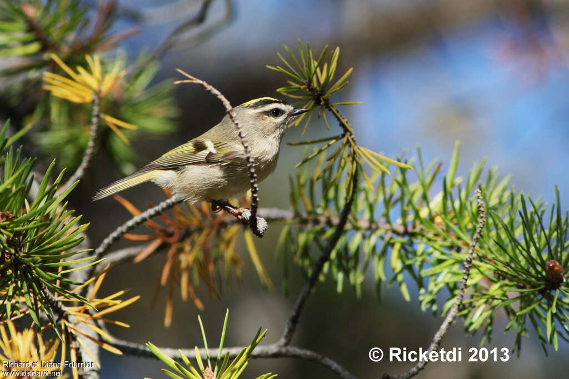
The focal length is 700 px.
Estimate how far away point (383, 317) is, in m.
0.39
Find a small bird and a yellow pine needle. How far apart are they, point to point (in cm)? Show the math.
Small bird: pixel (219, 155), depth ≈ 31.7 cm
Yellow pine needle: pixel (257, 260), depth ≈ 29.6 cm
Offset in the image plane ≈ 4.8 cm
Depth offset = 31.7 − 29.6 = 2.1 cm
Distance = √(offset in the image plane² + depth offset²) = √(4.8² + 2.1²) = 5.2 cm
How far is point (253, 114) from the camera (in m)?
0.35
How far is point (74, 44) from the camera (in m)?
0.32
